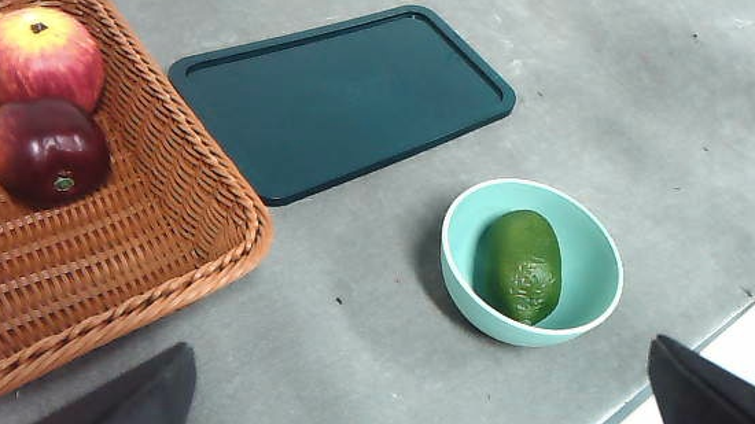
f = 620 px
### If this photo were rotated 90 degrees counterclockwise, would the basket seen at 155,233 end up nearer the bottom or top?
Bottom.

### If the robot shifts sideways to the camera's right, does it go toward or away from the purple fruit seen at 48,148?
Away from.

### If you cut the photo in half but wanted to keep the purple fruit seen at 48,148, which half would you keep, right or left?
Left.

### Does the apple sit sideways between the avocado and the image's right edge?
No.

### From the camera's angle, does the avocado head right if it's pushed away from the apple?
Yes.

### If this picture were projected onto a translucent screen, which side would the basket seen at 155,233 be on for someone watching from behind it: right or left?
Right.

